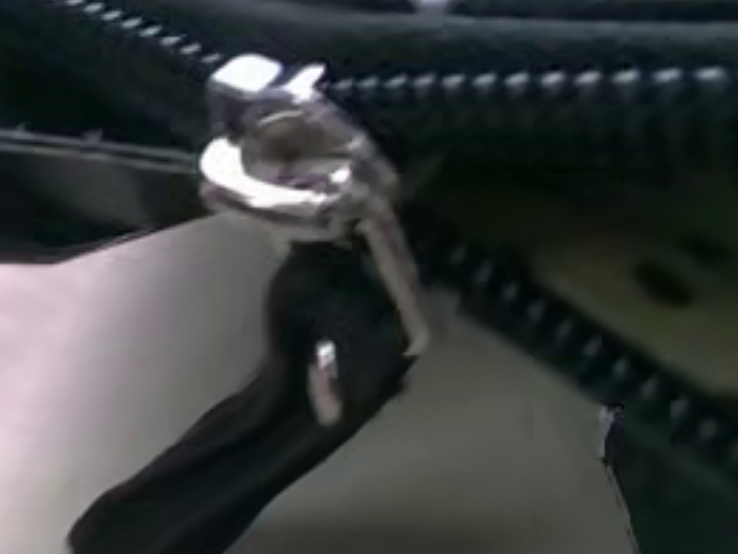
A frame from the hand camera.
Please estimate how far point (404, 126) lies from point (265, 157). Use cm. Reply in plain English. Answer: Somewhere around 0.8 cm.
the depth at point (404, 126), in cm? Reply in plain English. Answer: Approximately 6.5 cm.
Looking at this photo, what's the depth of the zipper slider at (285, 151), in cm? Reply in plain English. Answer: Its depth is about 6.6 cm.
Estimate the distance between the camera and point (381, 140). Use cm. Reply in plain English. Answer: Maybe 6.6 cm.
Tell me how far into the scene point (730, 410) sits, measured from the camera. Use cm. Reply in plain English. Answer: It's 7.6 cm away.
Could you tell me how far apart the zipper slider at (285, 151) and point (381, 140) really are, in cm? Reply in plain English. Answer: I get 0.6 cm.
If I'm looking through this camera, how far away is point (313, 24), in cm? Reply in plain English. Answer: Somewhere near 6.7 cm.
